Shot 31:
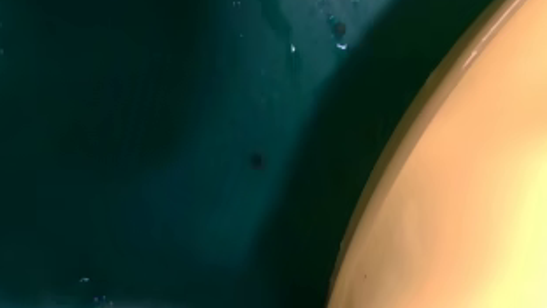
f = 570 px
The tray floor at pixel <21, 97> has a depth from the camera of 0.081 metres.
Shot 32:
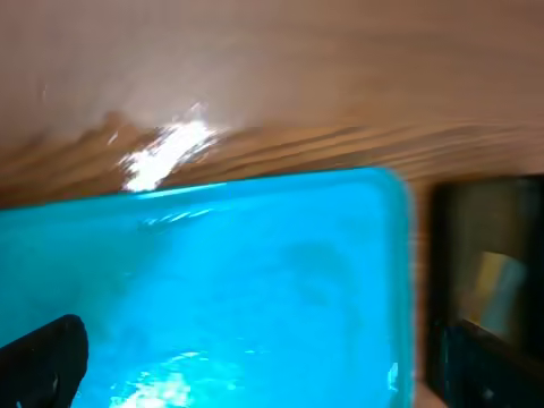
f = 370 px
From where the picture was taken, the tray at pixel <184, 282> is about 0.303 metres away.
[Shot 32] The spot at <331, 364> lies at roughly 0.375 metres from the camera.
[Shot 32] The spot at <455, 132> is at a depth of 0.425 metres.
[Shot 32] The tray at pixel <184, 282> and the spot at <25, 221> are 0.124 metres apart.
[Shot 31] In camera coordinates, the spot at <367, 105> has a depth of 0.087 metres.
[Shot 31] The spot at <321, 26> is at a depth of 0.082 metres.
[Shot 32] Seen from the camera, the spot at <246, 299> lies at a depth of 0.328 metres.
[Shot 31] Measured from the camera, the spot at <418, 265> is 0.096 metres away.
